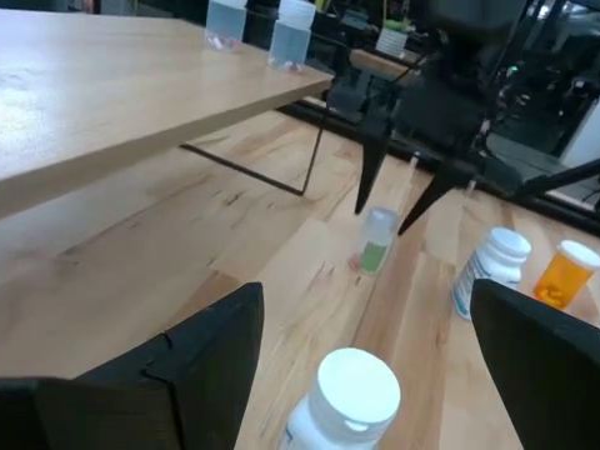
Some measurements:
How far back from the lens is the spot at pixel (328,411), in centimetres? roughly 16.8cm
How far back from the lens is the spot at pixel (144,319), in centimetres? roughly 29.0cm
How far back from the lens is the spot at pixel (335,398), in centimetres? roughly 16.9cm
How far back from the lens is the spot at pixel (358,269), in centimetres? roughly 40.5cm
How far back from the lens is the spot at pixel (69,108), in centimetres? roughly 19.2cm
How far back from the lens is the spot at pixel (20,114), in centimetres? roughly 17.5cm
